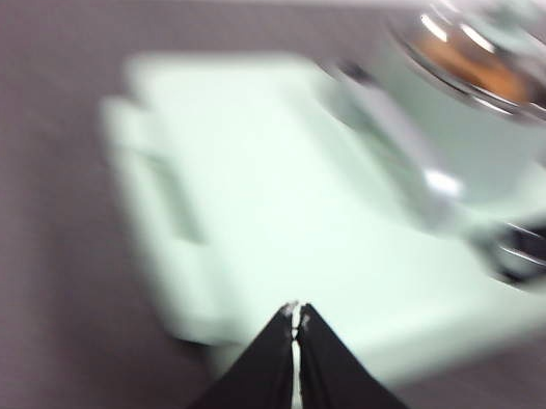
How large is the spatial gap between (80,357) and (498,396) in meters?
0.28

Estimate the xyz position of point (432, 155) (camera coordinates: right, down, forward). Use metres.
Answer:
(0.099, -0.031, 0.290)

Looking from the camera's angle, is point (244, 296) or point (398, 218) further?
point (398, 218)

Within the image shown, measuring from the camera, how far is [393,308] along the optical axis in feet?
0.83

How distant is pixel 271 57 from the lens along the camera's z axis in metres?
0.60

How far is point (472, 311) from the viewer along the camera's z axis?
0.859 ft

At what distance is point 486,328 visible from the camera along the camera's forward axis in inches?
11.15

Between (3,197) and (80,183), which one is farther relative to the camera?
(80,183)

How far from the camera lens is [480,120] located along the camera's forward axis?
322mm

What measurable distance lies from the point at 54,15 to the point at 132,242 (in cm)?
36.9

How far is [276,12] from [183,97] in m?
0.40

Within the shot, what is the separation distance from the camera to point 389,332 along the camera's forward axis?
0.799 ft

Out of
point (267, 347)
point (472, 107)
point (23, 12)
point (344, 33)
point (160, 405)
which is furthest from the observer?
point (344, 33)

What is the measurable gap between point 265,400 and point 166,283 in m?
0.20

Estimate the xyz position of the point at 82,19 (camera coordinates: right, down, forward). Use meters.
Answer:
(-0.229, -0.224, 0.586)

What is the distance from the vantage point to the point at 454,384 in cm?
32.0

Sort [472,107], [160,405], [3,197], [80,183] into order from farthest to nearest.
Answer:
[80,183], [3,197], [472,107], [160,405]

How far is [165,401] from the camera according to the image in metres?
0.28

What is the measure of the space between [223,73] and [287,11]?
0.36 m

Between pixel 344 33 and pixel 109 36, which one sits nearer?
pixel 109 36

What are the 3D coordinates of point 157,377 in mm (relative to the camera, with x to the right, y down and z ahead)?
(-71, 106, 293)

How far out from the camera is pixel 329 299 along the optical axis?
249 millimetres

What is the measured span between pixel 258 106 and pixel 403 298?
187 millimetres
